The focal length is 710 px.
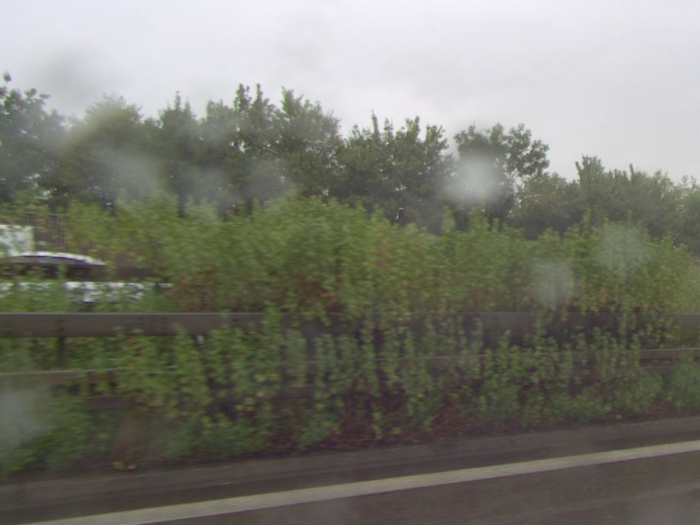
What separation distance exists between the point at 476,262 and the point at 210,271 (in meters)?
2.53

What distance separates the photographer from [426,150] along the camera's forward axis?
31.0m

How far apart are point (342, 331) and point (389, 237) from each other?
1023 millimetres

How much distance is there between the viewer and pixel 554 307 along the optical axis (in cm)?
751

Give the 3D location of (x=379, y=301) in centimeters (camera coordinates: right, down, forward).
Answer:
(29, 36, 692)

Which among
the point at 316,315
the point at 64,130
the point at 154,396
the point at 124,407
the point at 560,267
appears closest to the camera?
the point at 154,396

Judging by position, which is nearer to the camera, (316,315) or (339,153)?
(316,315)

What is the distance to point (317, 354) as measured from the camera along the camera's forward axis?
6.07 meters

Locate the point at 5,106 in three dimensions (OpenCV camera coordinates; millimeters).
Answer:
(-11807, -5190, 27784)

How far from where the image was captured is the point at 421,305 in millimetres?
6953

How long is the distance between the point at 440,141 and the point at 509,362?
81.0 feet

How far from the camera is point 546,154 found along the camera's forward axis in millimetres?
31211

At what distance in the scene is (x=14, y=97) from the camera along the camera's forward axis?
29219 millimetres

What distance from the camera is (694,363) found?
26.2 ft

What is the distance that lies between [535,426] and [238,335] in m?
3.05

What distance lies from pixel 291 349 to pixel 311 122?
26810 millimetres

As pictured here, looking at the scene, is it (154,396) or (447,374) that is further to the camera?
(447,374)

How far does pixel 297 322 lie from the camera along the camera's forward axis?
6.52 meters

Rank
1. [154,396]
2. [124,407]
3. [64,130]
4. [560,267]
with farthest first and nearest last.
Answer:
[64,130] > [560,267] > [124,407] > [154,396]

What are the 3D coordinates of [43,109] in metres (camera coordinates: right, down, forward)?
(-10.96, -5.36, 28.81)

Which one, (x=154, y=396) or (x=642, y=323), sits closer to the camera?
(x=154, y=396)

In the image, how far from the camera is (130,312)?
20.3 ft

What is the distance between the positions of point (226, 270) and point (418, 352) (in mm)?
1828
